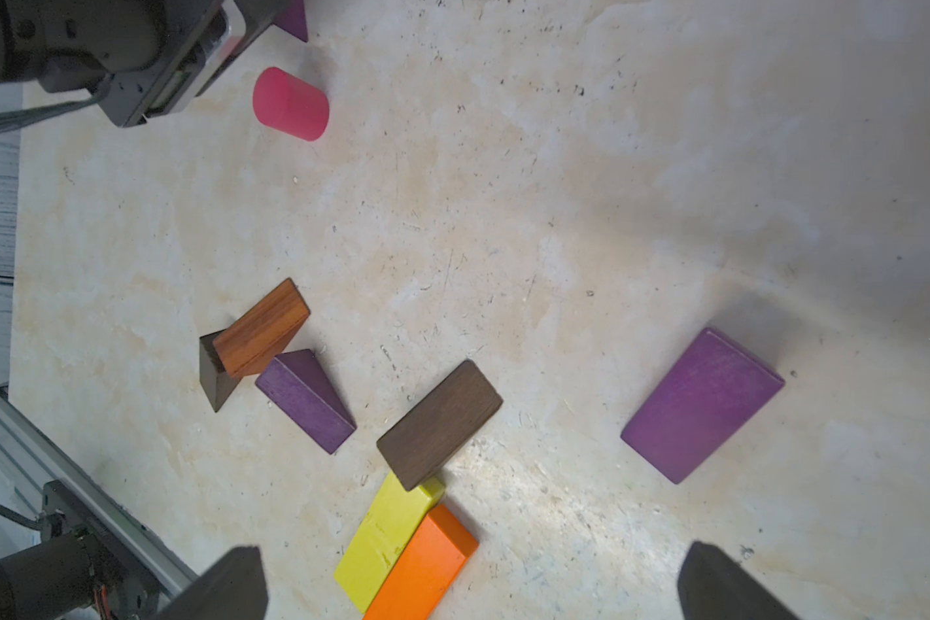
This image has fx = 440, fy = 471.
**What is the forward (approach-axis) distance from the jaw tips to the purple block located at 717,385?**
6.8 cm

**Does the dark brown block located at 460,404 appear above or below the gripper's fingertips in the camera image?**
Above

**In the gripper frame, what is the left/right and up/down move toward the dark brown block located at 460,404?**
Left by 1.0 cm, down by 5.4 cm

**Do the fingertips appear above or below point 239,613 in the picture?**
Above

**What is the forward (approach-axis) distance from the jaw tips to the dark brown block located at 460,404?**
11.6 cm

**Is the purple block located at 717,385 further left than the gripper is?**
No

